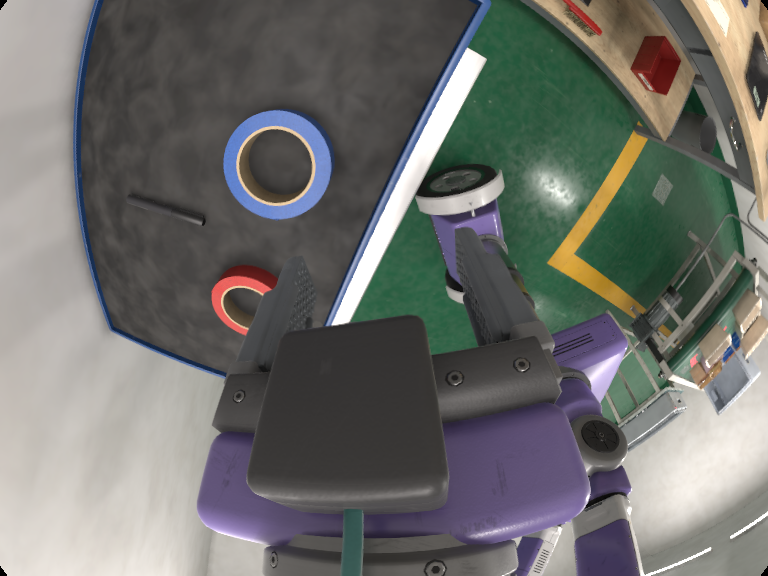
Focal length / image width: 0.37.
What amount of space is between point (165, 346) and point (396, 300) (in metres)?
1.31

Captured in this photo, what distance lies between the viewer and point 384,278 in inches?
61.17

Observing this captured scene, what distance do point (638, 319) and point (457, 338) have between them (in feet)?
4.31

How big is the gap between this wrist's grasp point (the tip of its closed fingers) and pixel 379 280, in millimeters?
1404

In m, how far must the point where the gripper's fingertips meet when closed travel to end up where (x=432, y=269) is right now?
1.40

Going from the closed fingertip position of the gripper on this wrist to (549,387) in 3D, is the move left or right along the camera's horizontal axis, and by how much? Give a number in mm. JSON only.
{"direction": "right", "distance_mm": 41}

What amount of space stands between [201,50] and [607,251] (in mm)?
2087

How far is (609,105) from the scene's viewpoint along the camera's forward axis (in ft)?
2.98

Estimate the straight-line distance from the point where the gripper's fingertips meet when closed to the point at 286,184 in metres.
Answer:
0.19

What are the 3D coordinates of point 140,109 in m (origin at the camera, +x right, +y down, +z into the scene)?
(-0.282, -0.207, 0.198)

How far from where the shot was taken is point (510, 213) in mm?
1319

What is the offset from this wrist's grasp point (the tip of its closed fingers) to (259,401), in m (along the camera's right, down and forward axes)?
(-0.033, 0.046, -0.087)

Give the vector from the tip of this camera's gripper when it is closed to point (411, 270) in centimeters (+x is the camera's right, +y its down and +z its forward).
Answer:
(14.9, -8.0, 136.8)

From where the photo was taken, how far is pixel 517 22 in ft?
2.41

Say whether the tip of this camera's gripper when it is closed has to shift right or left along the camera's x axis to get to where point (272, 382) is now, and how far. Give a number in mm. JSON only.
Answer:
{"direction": "left", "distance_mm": 19}

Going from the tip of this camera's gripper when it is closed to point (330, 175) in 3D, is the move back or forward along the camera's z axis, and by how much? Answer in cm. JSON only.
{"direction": "forward", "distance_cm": 9.8}

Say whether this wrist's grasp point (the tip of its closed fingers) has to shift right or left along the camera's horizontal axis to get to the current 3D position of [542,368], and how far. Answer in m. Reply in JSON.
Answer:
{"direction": "right", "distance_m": 0.041}

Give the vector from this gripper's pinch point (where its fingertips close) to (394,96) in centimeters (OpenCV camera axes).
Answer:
(1.1, -16.7, 7.1)

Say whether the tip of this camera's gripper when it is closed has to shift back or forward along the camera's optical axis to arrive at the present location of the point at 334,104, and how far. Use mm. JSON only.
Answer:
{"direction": "forward", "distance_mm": 73}

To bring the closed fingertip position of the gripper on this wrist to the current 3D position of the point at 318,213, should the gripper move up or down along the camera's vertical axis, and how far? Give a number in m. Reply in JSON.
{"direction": "up", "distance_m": 0.068}
